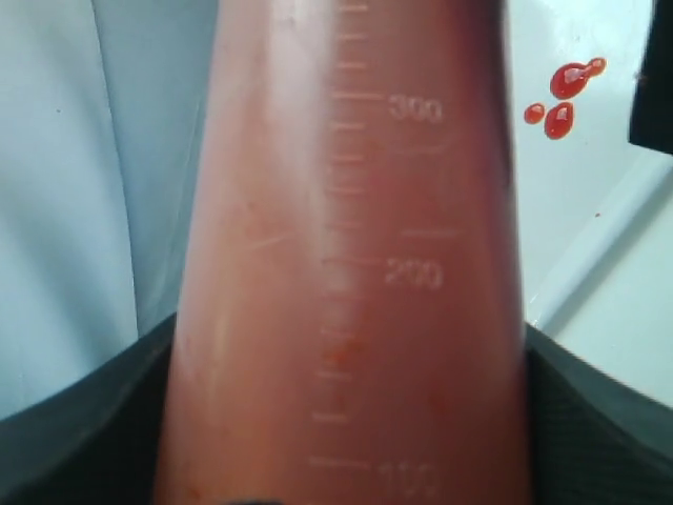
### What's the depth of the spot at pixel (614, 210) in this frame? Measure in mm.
269 mm

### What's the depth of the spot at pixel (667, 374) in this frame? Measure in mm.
244 mm

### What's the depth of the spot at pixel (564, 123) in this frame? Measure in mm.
299 mm

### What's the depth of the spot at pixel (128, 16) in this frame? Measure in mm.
845 mm

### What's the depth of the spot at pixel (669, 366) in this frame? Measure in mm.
244 mm

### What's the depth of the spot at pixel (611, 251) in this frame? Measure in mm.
270 mm

